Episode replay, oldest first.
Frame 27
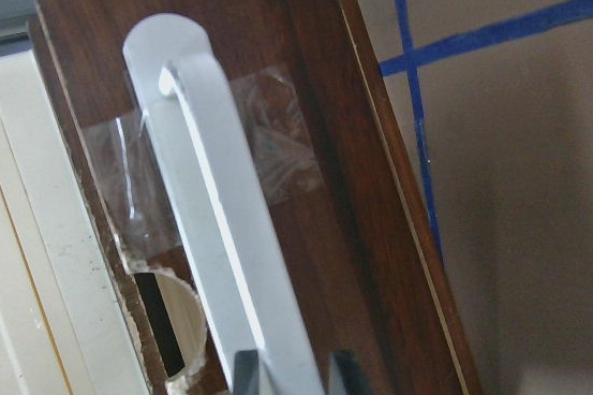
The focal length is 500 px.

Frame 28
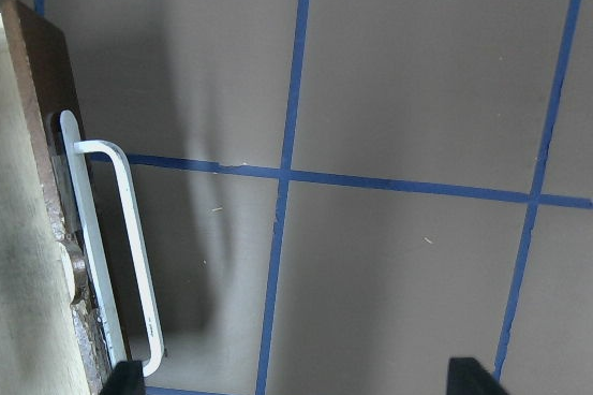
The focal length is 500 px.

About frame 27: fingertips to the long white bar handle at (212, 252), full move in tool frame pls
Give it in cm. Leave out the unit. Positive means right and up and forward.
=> -2.7, 3.4, 1.8
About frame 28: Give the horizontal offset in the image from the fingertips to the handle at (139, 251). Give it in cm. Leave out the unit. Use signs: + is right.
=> -9.6
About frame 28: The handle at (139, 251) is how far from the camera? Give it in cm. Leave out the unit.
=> 33.7
